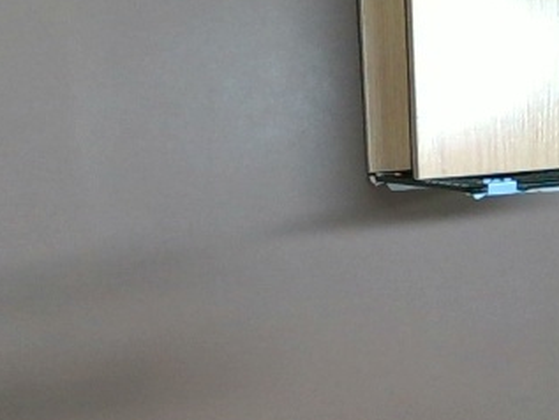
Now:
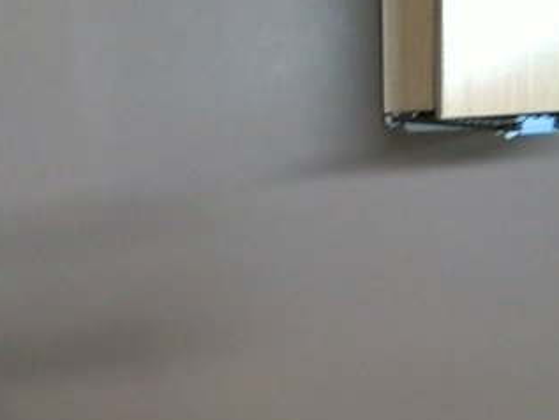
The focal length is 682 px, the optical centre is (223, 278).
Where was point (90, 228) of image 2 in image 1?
[90, 286]
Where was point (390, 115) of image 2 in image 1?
[374, 175]
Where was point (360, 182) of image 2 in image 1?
[348, 238]
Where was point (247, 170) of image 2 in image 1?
[239, 228]
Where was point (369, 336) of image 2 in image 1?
[361, 386]
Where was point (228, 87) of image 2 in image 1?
[220, 150]
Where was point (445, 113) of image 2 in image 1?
[421, 175]
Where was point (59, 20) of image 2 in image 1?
[60, 91]
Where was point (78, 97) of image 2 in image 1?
[78, 162]
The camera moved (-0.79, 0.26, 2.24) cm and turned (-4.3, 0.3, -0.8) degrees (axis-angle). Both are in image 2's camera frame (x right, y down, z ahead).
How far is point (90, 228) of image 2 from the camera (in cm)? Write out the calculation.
Match in image 1: (90, 286)
Lens distortion: small
Corrected for the turn = (90, 286) rotated by (4.3, -0.3, 0.8) degrees = (86, 233)
Disparity in y = 233 − 228 = 5 px, too small to triangulate
Depth by eye ≈ 59.6 cm
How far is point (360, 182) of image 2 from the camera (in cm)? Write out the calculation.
Match in image 1: (348, 238)
Lens distortion: small
Corrected for the turn = (348, 238) rotated by (4.3, -0.3, 0.8) degrees = (346, 188)
Disparity in x = 346 − 360 = -14 px
Pixels from centre = 346 − 223 = 123 px
Depth = (focal length × move right − pixels from centre × move ahead) / disparity = (682 × (-0.79) − 123 × 2.24) / (-14) = (-538.78 − 275.52) / (-14) = -814.3 / (-14) = 58.2 cm
